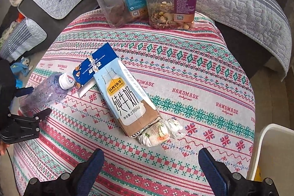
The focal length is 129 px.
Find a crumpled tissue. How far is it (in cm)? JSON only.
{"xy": [160, 131], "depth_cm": 15.0}
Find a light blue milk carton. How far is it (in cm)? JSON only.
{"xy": [125, 100], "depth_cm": 16.4}
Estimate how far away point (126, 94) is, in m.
0.166
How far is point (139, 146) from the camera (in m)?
0.182
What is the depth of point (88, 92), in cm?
21.3
